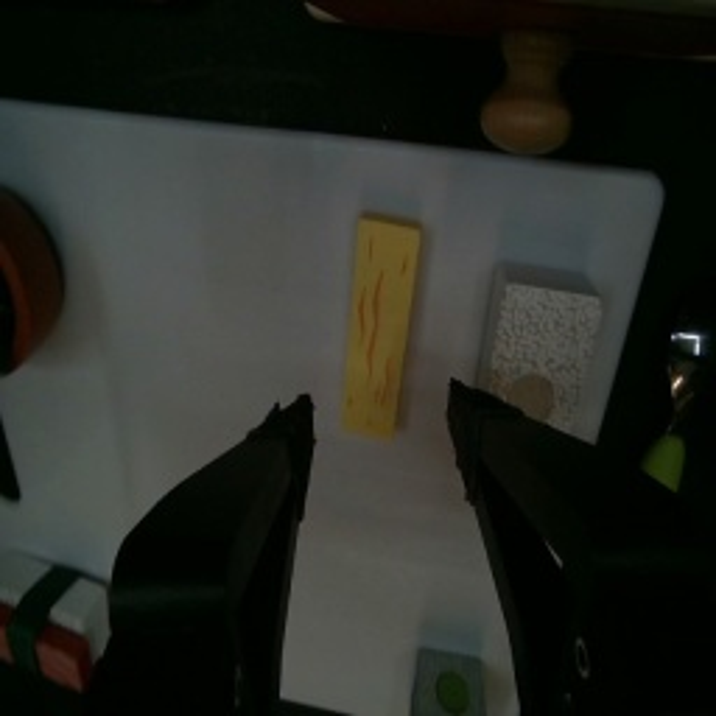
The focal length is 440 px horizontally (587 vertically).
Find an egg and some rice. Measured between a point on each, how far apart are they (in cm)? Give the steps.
Egg: at (384, 325), depth ≈ 19.3 cm
Rice: at (541, 331), depth ≈ 17.0 cm
Gap across the image ≈ 5.9 cm
Depth gap = 19.3 - 17.0 = 2.3 cm
Straight-line distance = √(gap across the image² + depth gap²) = √(5.9² + 2.3²) = 6.3 cm
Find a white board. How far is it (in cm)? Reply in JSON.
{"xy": [197, 253], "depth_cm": 20.7}
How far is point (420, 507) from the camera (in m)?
0.231
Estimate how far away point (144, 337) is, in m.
0.227
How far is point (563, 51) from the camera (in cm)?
10.9
